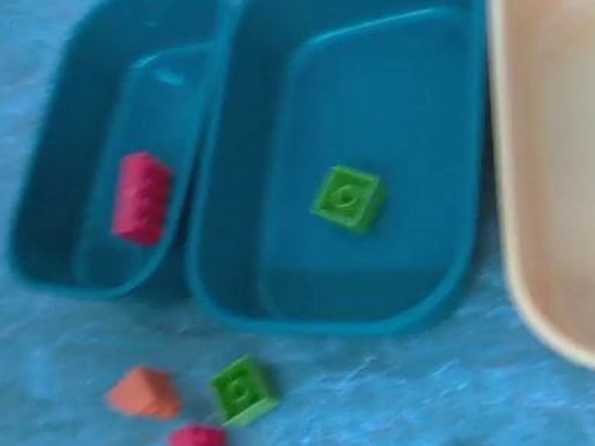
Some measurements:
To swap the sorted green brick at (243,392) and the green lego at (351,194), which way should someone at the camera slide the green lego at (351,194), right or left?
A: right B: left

B

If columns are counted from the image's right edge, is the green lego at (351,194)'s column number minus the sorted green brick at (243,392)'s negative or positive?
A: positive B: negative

B

